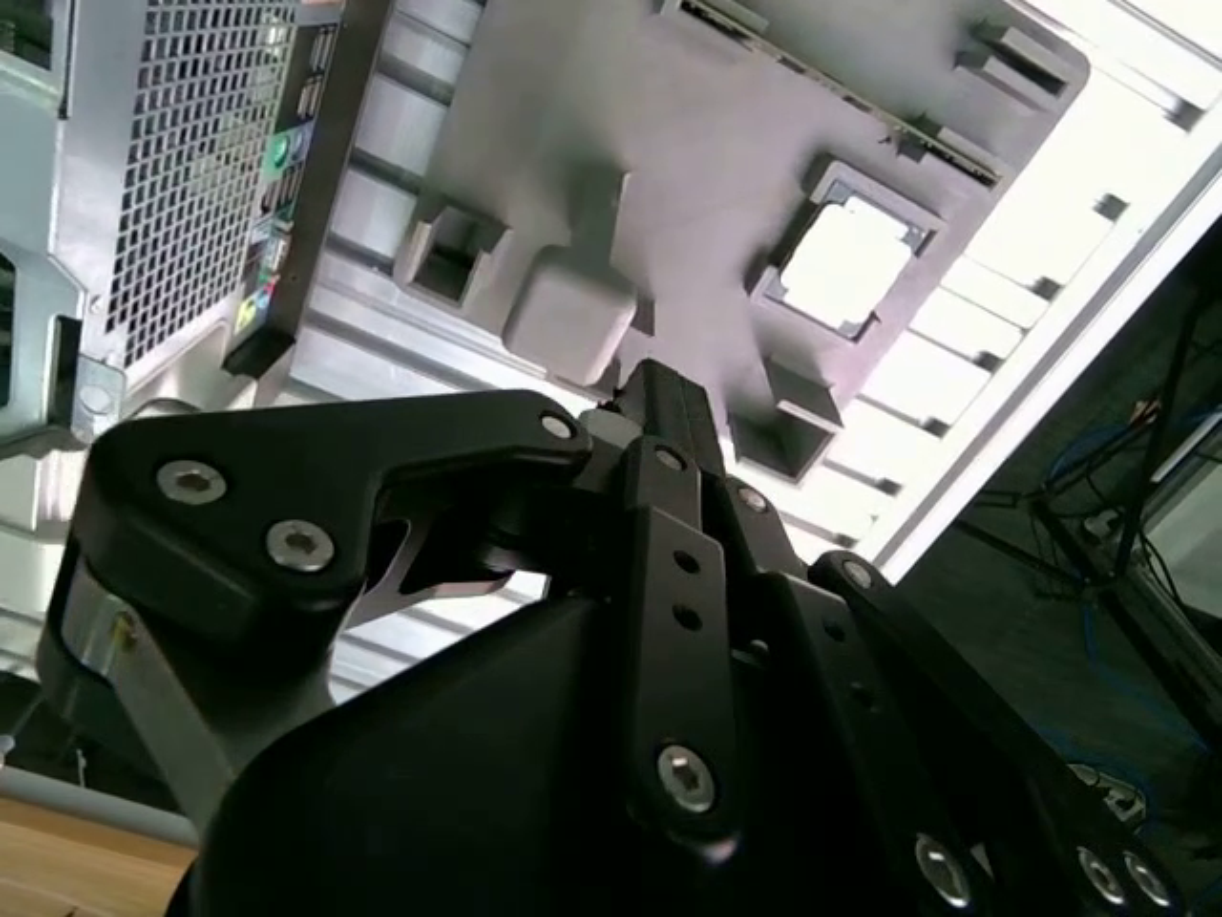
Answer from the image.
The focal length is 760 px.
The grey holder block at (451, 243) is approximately three centimetres in width.
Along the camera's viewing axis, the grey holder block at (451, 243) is thirty-two centimetres out.
